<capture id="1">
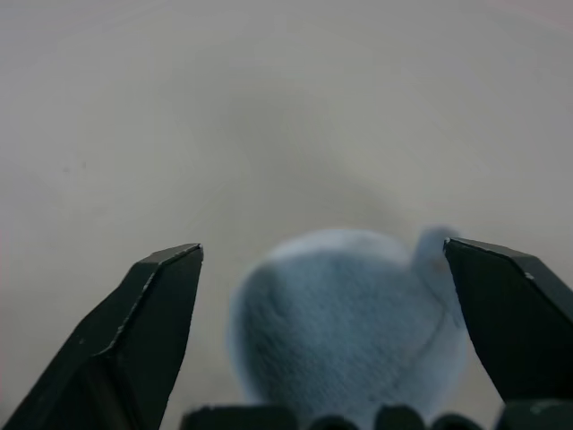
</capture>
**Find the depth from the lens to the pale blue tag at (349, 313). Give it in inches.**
4.0 inches

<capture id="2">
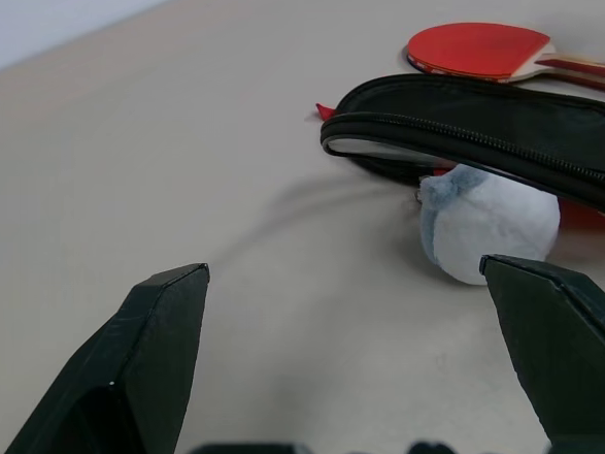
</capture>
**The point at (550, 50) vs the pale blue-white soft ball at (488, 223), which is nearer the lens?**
the pale blue-white soft ball at (488, 223)

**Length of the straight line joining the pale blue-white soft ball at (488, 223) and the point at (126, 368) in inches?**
6.7 inches

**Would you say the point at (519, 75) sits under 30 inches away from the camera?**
yes

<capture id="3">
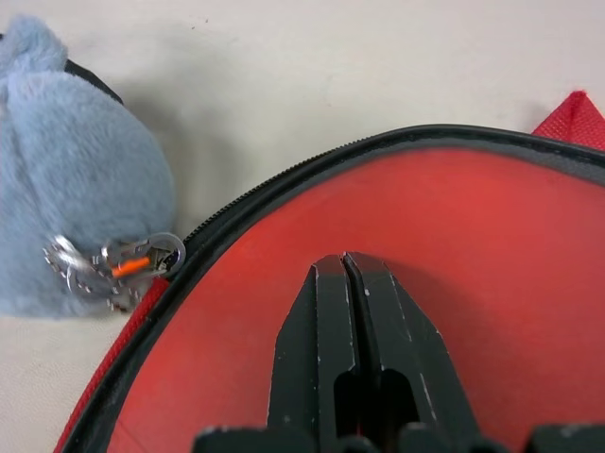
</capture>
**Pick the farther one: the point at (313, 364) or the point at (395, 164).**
the point at (395, 164)

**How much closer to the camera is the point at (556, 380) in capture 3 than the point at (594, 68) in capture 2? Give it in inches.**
11.0 inches

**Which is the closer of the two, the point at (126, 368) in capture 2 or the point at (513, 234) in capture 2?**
the point at (126, 368) in capture 2

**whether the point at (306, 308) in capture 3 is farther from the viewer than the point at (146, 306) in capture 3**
no

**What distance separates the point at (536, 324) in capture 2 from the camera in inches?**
3.2 inches

